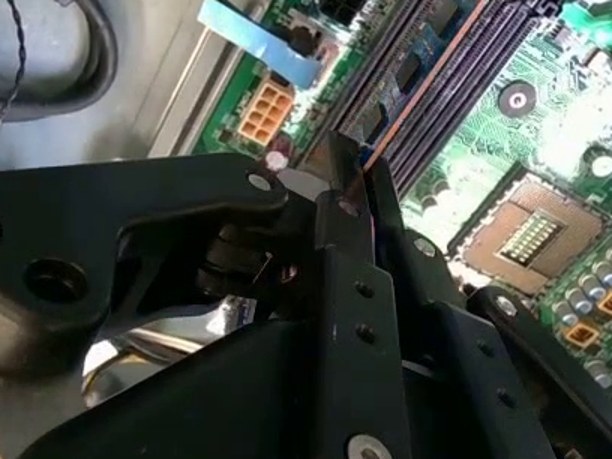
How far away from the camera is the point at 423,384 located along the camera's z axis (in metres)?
0.09

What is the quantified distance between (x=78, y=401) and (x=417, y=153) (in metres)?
0.14

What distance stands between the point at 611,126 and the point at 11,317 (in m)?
0.18

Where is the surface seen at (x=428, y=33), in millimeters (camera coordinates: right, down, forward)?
(34, -55, 163)

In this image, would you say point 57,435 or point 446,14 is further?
point 446,14

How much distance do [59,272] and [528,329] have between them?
0.272ft

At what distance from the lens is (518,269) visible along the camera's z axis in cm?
21.6

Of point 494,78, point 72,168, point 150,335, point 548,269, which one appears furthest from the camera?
point 150,335

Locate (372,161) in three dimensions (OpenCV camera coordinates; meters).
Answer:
(0.017, -0.018, 0.151)

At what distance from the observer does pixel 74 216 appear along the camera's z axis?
0.08 metres

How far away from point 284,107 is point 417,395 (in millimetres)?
108

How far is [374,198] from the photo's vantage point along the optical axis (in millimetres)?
139

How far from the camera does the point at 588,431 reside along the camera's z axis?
0.09 meters

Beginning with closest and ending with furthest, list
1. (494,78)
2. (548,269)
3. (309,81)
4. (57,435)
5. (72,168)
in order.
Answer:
1. (57,435)
2. (72,168)
3. (309,81)
4. (494,78)
5. (548,269)

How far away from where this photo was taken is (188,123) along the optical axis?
0.20 metres

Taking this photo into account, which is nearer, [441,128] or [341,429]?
[341,429]

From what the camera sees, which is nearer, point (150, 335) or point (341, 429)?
point (341, 429)

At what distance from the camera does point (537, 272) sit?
21.6cm

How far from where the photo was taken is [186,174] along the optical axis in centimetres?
10.1

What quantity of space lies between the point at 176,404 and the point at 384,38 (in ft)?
0.42

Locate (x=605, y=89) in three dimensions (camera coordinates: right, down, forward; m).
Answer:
(0.094, -0.044, 0.179)

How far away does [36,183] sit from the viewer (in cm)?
8.2
